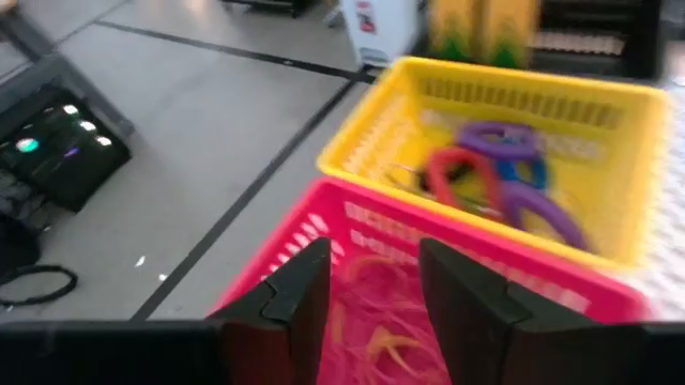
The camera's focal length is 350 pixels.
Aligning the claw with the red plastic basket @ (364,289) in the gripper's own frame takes 0.1 centimetres to the right and 6.7 centimetres down.
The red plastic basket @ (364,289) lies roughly 10.3 centimetres from the fingertips.
